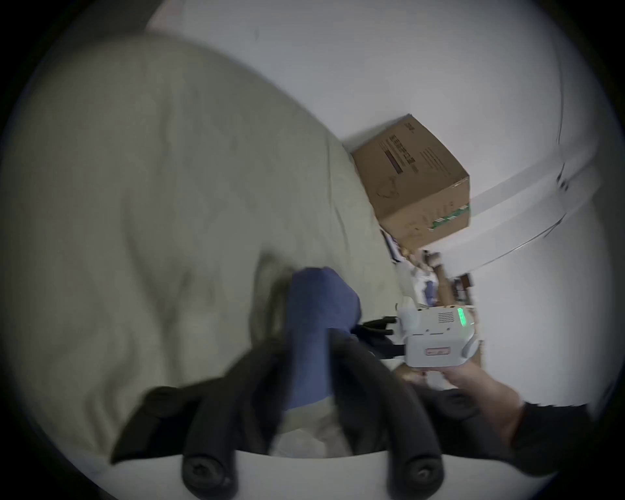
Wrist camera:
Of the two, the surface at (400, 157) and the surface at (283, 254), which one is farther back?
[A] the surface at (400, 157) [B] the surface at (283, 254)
[A]
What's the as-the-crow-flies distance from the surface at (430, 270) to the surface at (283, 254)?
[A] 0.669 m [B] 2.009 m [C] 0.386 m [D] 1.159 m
[D]
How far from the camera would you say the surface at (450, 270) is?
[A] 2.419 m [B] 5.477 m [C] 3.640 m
[A]
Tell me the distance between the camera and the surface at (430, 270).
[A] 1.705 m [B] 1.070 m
[B]
